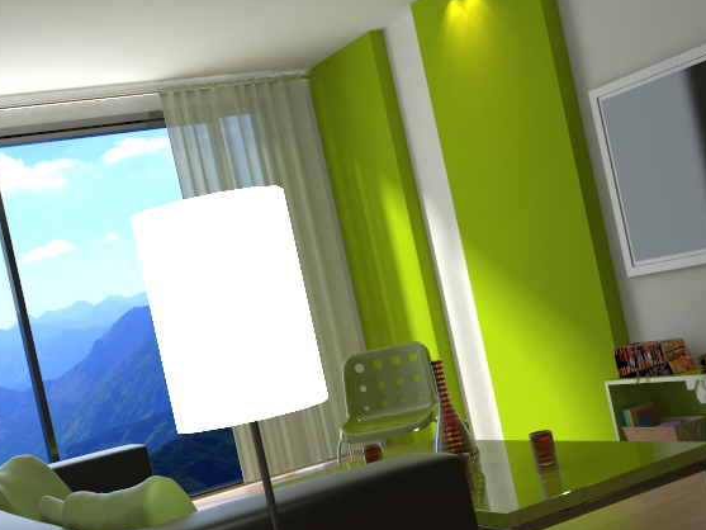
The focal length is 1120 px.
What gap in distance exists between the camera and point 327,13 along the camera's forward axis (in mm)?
6434

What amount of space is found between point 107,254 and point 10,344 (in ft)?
4.90

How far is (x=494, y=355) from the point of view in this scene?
649cm

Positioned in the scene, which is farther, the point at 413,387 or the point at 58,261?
the point at 58,261

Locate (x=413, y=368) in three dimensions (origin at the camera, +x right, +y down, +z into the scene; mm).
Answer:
(302, 514, 5562)

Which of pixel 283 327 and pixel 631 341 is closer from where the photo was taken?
pixel 283 327

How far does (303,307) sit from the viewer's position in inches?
79.3

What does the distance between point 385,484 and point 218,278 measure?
76 cm

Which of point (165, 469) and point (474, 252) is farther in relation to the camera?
point (165, 469)

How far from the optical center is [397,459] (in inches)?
103

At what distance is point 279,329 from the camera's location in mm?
1950

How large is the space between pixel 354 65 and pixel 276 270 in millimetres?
5466

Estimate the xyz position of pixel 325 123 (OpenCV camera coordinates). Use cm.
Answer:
(-19, -96, 774)

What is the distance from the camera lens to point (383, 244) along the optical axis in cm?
734

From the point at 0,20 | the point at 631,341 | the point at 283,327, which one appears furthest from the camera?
the point at 631,341

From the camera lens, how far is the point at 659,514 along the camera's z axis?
414 centimetres

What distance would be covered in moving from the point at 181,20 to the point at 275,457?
2.84 m

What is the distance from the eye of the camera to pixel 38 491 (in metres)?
4.15

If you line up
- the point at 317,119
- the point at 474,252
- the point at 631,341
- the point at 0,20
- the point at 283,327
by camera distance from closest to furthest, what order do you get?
the point at 283,327, the point at 0,20, the point at 631,341, the point at 474,252, the point at 317,119

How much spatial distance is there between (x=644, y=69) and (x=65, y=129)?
359cm

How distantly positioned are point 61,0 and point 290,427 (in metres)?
3.22

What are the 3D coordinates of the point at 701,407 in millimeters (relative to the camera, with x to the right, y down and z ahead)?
(1634, 670, 5254)

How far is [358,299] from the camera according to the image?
776cm
